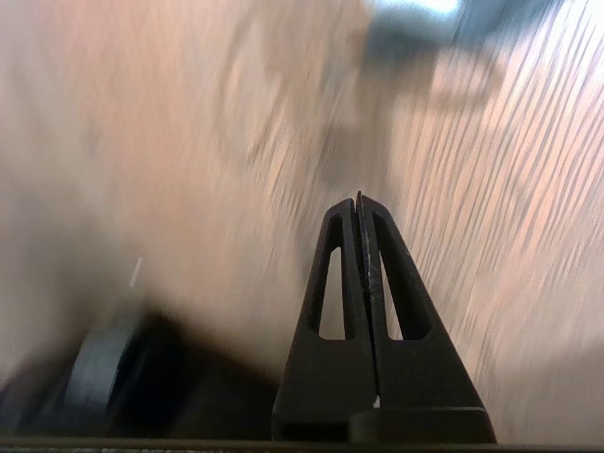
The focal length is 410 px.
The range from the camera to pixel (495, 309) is 0.385 metres.
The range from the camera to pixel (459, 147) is 0.301 metres.
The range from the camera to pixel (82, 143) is 0.378 metres.
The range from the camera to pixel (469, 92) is 0.277 metres.
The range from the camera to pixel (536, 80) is 0.262 metres.
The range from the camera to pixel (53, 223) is 0.453 metres.
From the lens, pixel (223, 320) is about 0.484 metres away.
